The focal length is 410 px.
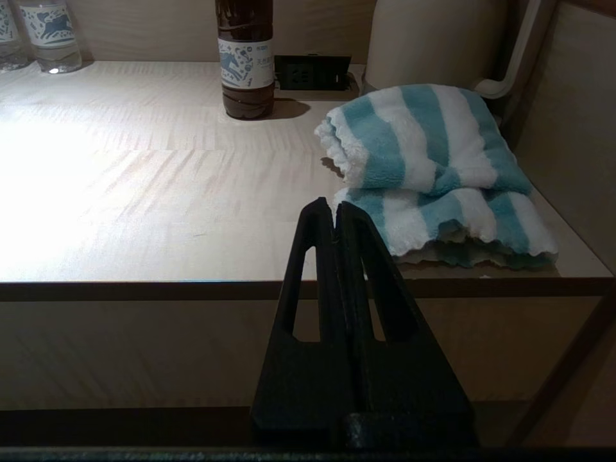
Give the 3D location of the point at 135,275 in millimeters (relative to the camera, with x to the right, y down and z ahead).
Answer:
(-123, 32, 292)

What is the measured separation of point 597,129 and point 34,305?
0.45 m

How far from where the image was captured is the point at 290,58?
23.68 inches

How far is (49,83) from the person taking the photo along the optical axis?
0.60 m

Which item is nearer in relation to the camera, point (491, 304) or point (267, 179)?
point (491, 304)

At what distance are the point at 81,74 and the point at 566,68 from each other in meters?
0.65

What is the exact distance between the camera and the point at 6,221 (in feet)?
1.11

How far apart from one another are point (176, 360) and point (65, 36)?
54.9 centimetres

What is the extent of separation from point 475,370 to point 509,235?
0.14m

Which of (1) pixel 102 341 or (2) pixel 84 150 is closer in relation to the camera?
(1) pixel 102 341

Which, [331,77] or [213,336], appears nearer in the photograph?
[213,336]

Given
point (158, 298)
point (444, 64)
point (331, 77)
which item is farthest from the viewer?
point (331, 77)

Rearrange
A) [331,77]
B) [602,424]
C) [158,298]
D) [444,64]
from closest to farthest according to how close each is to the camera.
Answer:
[158,298], [602,424], [444,64], [331,77]

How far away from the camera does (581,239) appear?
1.134 ft

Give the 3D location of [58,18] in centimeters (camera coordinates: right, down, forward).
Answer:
(-36.5, -30.9, 59.6)

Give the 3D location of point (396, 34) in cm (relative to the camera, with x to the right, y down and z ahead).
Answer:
(9.2, -20.4, 43.1)

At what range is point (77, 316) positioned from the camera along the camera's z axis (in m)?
0.30

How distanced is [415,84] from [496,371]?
0.29 metres

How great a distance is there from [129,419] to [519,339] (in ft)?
1.18

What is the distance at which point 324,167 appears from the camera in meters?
0.42

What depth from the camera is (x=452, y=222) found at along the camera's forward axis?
28.4 centimetres

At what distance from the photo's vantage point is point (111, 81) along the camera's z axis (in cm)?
61.1

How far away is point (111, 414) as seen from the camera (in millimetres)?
387
